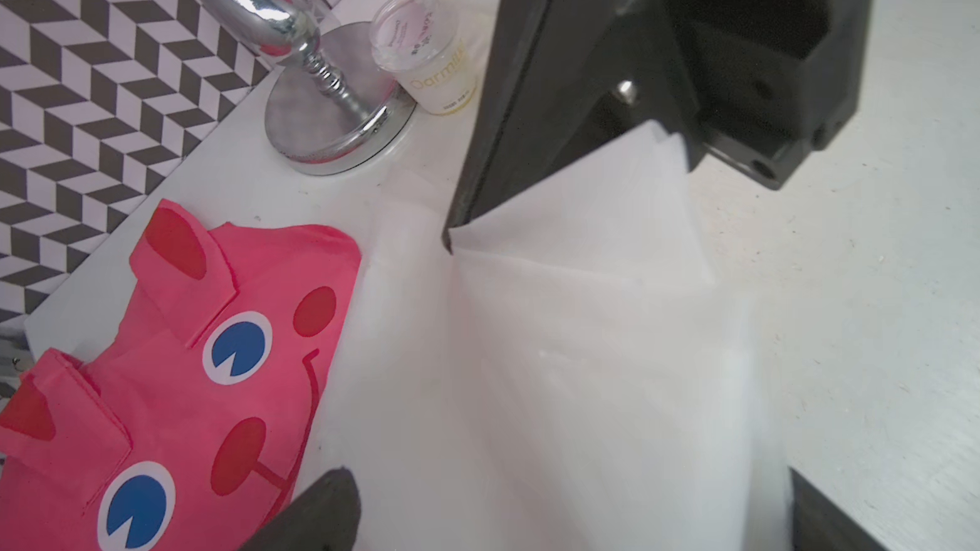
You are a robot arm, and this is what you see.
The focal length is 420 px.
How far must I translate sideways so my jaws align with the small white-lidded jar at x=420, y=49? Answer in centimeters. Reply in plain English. 7.0 centimetres to the left to line up with the small white-lidded jar at x=420, y=49.
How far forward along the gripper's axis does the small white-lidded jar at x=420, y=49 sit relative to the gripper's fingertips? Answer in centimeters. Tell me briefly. 26.3 centimetres ahead.
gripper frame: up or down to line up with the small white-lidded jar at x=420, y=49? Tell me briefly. Go up.
